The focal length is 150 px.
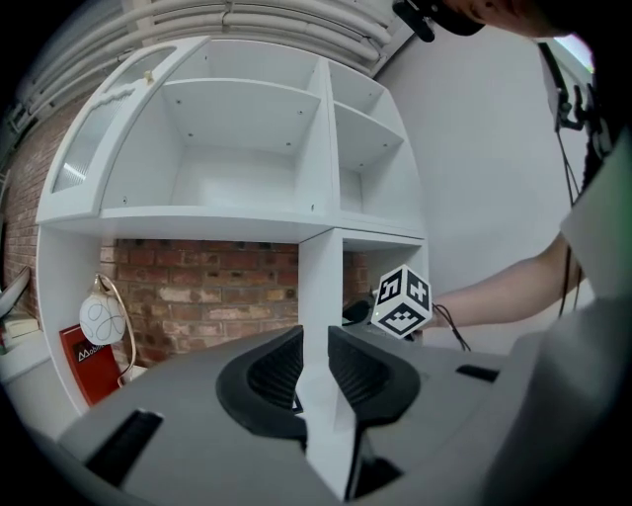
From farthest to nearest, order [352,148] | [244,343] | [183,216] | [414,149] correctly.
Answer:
[414,149] → [352,148] → [183,216] → [244,343]

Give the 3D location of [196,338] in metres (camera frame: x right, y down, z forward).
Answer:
(-0.406, 0.291, 0.386)

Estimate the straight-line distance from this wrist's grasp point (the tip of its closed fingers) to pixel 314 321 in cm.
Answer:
23.5

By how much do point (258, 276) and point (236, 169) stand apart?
0.358 m

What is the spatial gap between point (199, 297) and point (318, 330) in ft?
1.299

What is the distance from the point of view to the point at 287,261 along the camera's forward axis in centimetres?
51.9

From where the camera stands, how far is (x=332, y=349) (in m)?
0.104

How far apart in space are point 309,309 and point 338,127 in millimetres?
501

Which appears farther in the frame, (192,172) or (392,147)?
(392,147)

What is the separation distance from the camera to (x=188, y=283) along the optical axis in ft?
1.290

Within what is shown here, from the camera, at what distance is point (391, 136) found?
36.0 cm

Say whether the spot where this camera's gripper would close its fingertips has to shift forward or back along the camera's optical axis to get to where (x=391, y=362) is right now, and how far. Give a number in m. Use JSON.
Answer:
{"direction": "back", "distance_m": 0.055}

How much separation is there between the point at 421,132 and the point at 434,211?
1.534 ft

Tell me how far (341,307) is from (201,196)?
48.5cm

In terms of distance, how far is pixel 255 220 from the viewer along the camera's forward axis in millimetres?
210

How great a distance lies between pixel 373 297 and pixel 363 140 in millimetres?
459

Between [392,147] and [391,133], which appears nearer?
[391,133]

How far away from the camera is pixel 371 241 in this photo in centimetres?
29.8

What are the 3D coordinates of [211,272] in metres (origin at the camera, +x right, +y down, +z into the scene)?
(-0.335, 0.062, 0.424)

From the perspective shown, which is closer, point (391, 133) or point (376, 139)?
point (391, 133)

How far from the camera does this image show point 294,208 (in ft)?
1.464

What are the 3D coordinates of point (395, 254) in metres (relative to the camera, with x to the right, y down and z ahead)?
(0.247, 0.004, 0.430)

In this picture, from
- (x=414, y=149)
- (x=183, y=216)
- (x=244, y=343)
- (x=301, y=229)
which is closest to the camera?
(x=244, y=343)

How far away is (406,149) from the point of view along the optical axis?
0.367m

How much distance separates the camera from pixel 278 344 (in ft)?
0.260

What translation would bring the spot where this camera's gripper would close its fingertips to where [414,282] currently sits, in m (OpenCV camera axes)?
(0.138, -0.010, 0.086)

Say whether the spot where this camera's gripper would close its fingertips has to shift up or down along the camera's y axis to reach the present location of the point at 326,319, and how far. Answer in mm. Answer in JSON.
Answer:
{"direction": "down", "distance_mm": 72}
